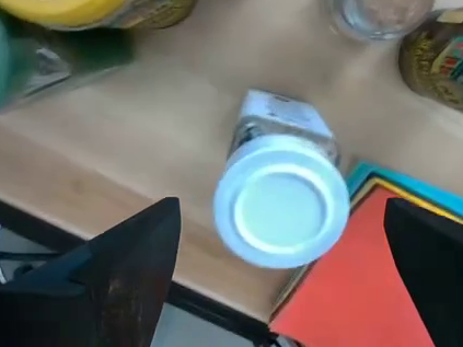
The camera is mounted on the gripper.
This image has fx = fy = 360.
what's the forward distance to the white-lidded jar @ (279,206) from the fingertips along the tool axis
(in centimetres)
Something like 0.7 cm.

